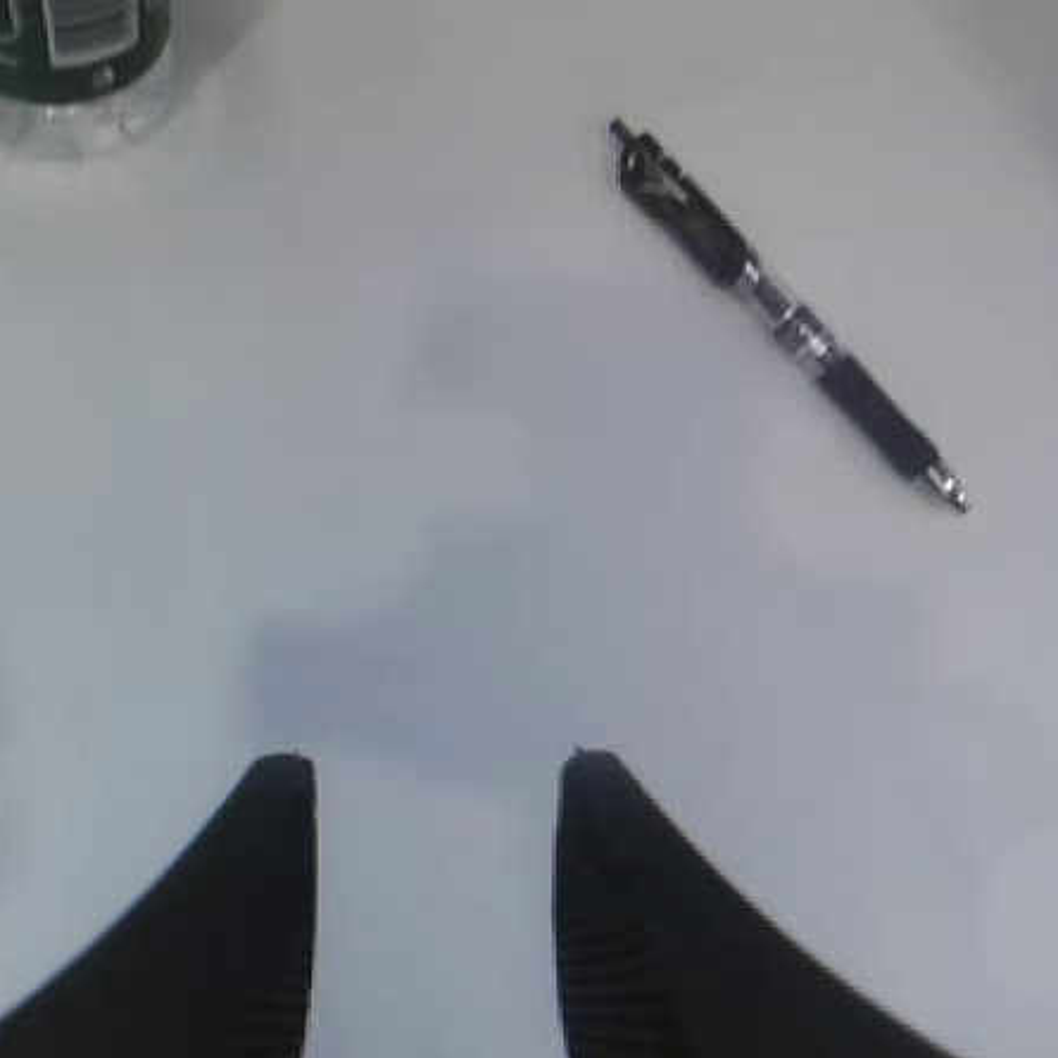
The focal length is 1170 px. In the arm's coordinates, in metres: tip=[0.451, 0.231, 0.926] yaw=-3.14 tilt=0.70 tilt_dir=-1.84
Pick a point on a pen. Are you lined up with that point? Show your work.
Pen: at (650, 177)
Where the gripper would land, going straight down: (280, 866)
Error right in the picture ≈ 0.094 m
Error up in the picture ≈ 0.187 m
Picture right, in the arm's axes = (cos(yaw), sin(yaw)) = (cos(-3.14), sin(-3.14)) = (-1.000, -0.002)
Picture up, in the arm's axes = (-sin(yaw), cos(yaw)) = (0.002, -1.000)
Move = error right × picture right + error up × picture up = 0.094 × (-1.000, -0.002) + 0.187 × (0.002, -1.000) = (-0.094, -0.187) m
Target = tip + move = (0.451, 0.231) + (-0.094, -0.187) = (0.357, 0.044) m
Distance to move = √((-0.094)² + (-0.187)²) = 0.209 m
Lined up (within 0.02 m)? 0.209 ≥ 0.02, so no
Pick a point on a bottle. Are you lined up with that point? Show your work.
Bottle: at (60, 77)
Where the gripper would land, going straight down: (280, 866)
Error right in the picture ≈ -0.061 m
Error up in the picture ≈ 0.172 m
Picture right, in the arm's axes = (cos(yaw), sin(yaw)) = (cos(-3.14), sin(-3.14)) = (-1.000, -0.002)
Picture up, in the arm's axes = (-sin(yaw), cos(yaw)) = (0.002, -1.000)
Move = error right × picture right + error up × picture up = -0.061 × (-1.000, -0.002) + 0.172 × (0.002, -1.000) = (0.061, -0.172) m
Target = tip + move = (0.451, 0.231) + (0.061, -0.172) = (0.512, 0.059) m
Distance to move = √(0.061² + (-0.172)²) = 0.182 m
Lined up (within 0.02 m)? 0.182 ≥ 0.02, so no
